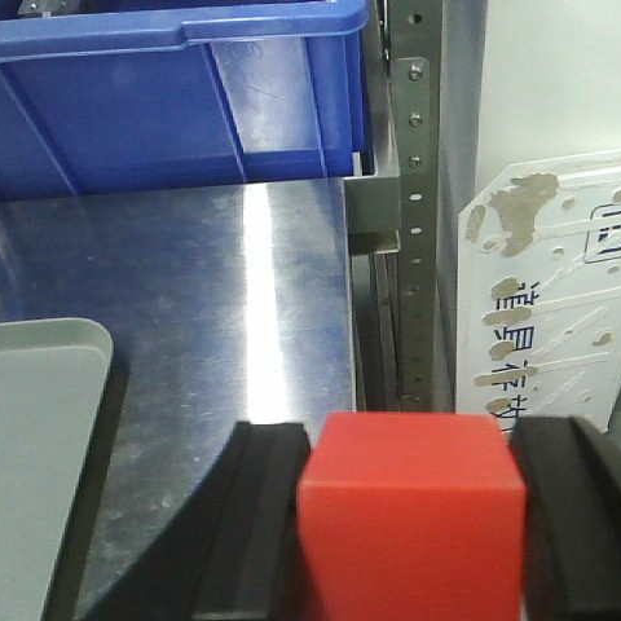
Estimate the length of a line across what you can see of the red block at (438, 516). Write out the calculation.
Physical size: about 3.2 cm
Endpoints: (298, 516), (525, 516)
Apparent size = 525 - 298 = 227 px
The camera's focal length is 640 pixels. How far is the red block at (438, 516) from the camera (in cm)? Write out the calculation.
Distance = focal length * physical size / apparent size = 640 * 3.2 / 227 = 9.0 cm
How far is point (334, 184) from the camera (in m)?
0.507
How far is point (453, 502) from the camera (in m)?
0.091
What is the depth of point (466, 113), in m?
0.764
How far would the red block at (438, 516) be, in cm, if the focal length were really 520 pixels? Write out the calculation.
Distance = focal length * physical size / apparent size = 520 * 3.2 / 227 = 7.3 cm
